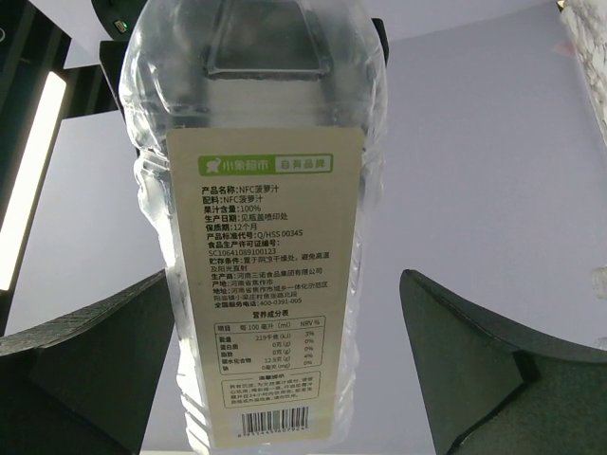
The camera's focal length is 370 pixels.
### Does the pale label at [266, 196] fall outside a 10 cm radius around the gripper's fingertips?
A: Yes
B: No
B

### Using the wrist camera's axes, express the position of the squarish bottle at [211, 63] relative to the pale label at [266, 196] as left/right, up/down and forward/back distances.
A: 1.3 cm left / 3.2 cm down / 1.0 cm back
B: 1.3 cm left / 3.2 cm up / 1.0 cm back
B

